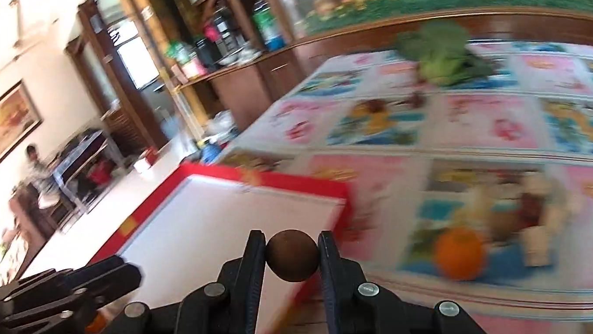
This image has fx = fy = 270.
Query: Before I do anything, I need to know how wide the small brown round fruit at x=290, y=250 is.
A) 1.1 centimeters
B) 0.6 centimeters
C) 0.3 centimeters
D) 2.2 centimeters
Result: D) 2.2 centimeters
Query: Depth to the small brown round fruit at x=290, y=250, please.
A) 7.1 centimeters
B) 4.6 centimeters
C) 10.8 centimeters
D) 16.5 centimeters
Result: C) 10.8 centimeters
